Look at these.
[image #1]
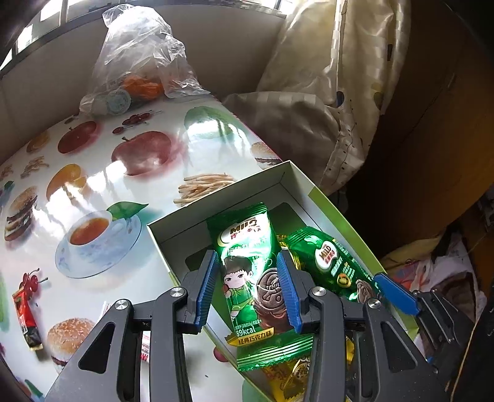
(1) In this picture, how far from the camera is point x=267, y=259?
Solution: Approximately 5.1 inches.
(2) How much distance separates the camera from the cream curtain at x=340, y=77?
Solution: Approximately 12.7 inches.
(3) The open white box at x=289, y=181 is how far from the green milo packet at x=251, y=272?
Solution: Approximately 4.4 inches.
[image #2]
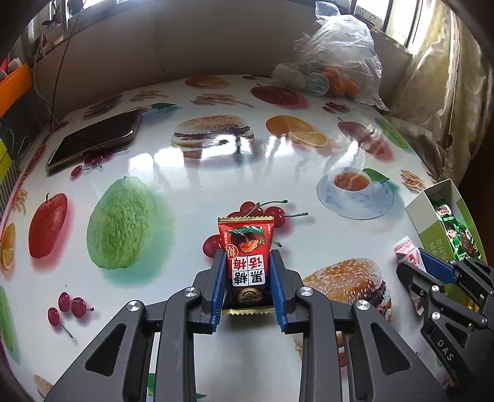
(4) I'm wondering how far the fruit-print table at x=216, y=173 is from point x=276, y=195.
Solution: Approximately 2.3 inches.
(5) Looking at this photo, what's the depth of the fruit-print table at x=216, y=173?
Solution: Approximately 6.7 inches.
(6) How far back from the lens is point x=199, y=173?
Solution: Approximately 6.6 inches.
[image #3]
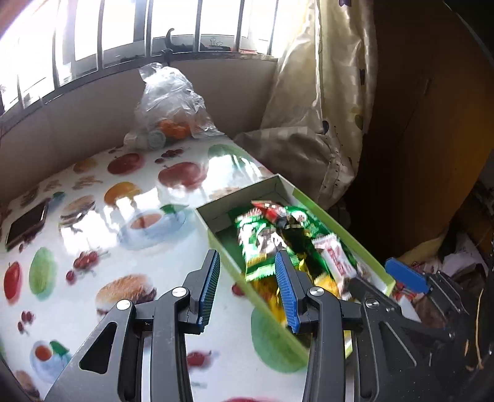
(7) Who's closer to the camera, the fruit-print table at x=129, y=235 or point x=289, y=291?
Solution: Point x=289, y=291.
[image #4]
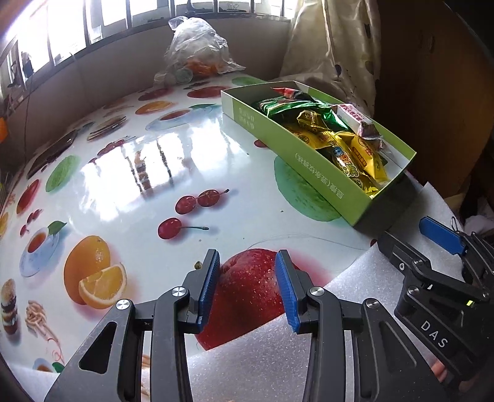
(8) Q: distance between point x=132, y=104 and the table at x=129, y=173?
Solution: Approximately 11.3 inches.
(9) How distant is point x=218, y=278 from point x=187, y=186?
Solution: Approximately 3.7 inches.
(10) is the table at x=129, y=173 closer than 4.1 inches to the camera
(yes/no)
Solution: No.
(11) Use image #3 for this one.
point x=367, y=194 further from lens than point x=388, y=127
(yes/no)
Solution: Yes.
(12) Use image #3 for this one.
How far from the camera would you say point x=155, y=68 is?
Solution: Approximately 11.4 inches.
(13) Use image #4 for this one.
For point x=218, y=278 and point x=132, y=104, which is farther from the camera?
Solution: Point x=132, y=104.
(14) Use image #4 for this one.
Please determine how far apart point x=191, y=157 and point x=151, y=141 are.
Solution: Approximately 3.2 inches.
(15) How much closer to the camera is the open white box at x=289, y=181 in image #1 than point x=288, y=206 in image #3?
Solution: 3.4 inches.
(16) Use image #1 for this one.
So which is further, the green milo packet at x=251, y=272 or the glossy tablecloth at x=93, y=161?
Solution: The glossy tablecloth.
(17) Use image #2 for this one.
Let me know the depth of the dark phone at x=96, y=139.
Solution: Approximately 7.2 inches.
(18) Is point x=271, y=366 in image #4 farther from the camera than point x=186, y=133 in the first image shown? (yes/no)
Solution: No.
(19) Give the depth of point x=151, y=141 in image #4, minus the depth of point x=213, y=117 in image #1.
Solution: -1.7 inches.
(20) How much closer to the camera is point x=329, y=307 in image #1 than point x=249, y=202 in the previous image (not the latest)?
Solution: 8.8 inches.
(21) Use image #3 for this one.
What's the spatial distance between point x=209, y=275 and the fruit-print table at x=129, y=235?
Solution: Approximately 8.0 inches.
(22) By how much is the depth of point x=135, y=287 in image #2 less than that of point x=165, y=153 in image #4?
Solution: 3.6 inches.
